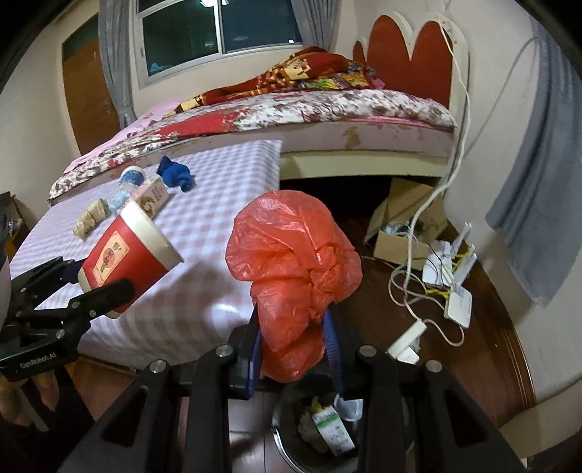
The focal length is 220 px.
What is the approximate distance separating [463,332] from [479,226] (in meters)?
0.388

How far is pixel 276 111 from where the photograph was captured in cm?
58.3

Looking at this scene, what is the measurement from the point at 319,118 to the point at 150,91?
79.52 inches

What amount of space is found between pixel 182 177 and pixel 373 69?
1394mm

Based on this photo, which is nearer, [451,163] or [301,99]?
[301,99]

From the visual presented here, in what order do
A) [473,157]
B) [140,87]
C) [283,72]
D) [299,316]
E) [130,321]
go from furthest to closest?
[140,87], [283,72], [473,157], [130,321], [299,316]

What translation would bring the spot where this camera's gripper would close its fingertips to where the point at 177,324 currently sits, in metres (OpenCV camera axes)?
(-0.116, 0.036, 0.063)

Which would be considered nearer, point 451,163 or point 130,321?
point 130,321

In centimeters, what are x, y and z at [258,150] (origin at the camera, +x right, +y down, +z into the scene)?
(-8.3, -24.0, 49.1)

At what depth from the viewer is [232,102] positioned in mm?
917

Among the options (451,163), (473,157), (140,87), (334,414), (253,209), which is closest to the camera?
(253,209)

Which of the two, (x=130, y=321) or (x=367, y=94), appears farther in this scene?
(x=367, y=94)

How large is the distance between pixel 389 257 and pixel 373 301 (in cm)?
17.9

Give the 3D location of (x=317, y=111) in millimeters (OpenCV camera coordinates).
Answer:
(72, -419, 577)

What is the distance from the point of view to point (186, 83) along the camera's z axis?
1.446m

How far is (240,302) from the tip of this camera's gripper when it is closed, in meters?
0.084

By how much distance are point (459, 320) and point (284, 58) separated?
2.181 meters

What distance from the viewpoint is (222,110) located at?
0.680 metres

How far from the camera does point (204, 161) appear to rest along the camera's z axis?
0.496 metres

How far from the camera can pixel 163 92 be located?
1447 mm

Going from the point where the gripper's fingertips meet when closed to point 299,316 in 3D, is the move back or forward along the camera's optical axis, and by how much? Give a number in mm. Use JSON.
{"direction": "back", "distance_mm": 29}

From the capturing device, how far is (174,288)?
21.2 centimetres

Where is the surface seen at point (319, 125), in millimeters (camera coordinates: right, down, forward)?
(79, -380, 597)

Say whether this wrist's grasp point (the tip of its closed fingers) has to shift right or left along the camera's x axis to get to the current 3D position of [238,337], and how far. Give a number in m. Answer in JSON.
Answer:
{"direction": "left", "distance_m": 0.024}

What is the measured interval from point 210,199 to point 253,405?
0.498 m

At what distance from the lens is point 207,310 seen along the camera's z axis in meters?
0.192

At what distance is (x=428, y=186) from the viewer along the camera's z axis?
779 millimetres
